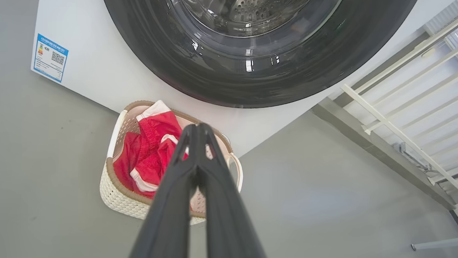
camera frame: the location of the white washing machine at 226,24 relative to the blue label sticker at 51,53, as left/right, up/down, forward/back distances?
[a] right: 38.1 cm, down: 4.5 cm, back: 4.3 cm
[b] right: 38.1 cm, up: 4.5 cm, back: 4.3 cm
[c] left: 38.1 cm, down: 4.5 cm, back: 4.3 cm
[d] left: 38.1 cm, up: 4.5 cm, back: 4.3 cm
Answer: [b]
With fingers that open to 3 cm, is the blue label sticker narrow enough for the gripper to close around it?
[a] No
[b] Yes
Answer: [a]
